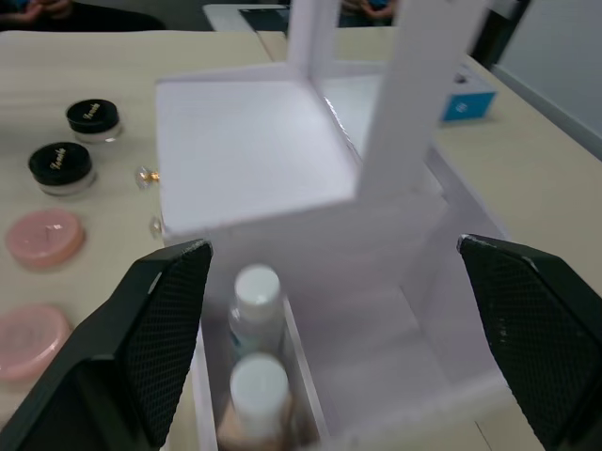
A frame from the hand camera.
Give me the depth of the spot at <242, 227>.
About 20.6 cm.
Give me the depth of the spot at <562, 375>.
About 6.5 cm.
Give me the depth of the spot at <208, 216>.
About 20.3 cm.
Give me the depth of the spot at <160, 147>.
About 23.9 cm.
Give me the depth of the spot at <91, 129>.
About 39.3 cm.
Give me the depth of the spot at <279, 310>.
About 20.1 cm.
